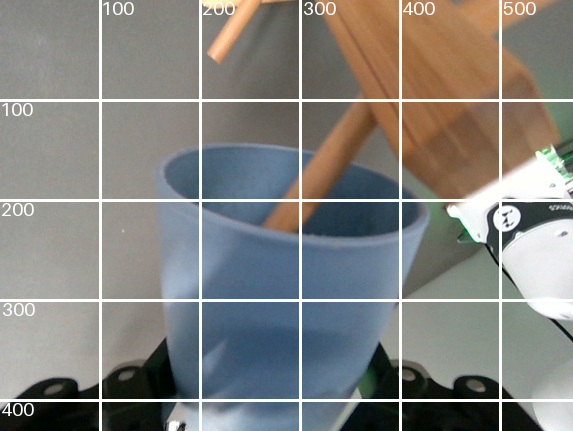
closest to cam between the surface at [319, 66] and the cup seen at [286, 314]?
cup seen at [286, 314]
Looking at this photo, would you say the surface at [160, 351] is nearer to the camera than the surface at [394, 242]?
No.
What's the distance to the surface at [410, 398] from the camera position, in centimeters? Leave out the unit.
9.9
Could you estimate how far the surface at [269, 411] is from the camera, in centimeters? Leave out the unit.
9.8
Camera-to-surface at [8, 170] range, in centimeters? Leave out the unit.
45.9
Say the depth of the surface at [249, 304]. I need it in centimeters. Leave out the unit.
7.7
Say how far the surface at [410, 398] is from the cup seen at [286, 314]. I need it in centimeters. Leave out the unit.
5.1
